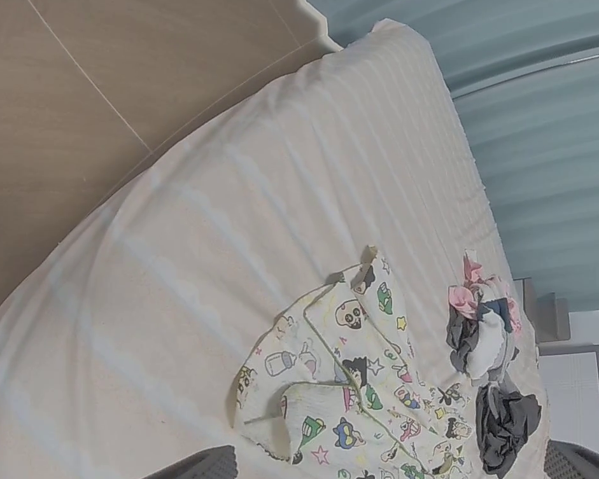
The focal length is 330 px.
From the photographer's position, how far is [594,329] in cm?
153.4

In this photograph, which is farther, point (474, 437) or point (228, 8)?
point (228, 8)

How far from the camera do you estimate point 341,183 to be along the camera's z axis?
19.55 inches

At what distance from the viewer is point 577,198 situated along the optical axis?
4.198ft

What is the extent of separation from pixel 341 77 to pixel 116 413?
23.71 inches

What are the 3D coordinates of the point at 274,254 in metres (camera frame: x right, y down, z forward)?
(-0.029, 0.016, 0.373)

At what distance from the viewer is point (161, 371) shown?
0.253 metres

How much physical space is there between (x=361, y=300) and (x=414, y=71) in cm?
75.5

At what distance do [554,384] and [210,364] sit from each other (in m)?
2.128

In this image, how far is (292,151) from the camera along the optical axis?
437 mm

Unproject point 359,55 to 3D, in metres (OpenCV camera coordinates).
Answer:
(0.119, -0.429, 0.714)

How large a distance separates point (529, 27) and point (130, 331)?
1504 mm

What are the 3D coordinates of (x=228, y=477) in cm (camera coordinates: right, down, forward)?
(-2.5, 6.9, 8.5)

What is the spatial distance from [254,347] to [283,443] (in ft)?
0.332

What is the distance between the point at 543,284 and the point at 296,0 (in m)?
2.124

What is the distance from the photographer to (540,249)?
1.585 metres

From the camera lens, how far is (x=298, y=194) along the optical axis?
424mm

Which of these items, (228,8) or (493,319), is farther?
(228,8)

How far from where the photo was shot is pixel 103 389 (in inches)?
8.60

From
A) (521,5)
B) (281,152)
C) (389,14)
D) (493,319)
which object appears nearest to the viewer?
(281,152)

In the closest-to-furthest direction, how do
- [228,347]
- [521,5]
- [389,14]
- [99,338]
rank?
1. [99,338]
2. [228,347]
3. [521,5]
4. [389,14]

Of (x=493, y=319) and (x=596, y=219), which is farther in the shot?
(x=596, y=219)

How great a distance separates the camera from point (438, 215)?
0.772 meters
